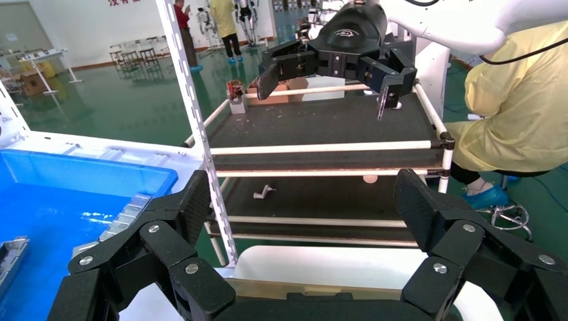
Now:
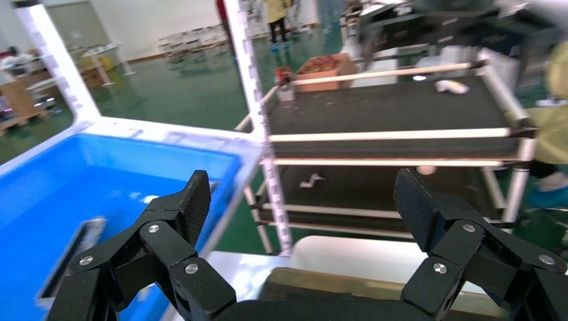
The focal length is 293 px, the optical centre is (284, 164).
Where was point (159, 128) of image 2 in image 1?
[96, 143]
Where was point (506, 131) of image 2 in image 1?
[430, 143]
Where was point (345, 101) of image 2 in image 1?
[294, 114]
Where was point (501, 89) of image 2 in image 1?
[429, 105]
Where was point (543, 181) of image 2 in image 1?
[469, 186]
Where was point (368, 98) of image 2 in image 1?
[315, 112]
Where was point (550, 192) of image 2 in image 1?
[474, 196]
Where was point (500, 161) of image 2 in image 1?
[427, 170]
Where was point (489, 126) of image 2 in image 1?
[419, 138]
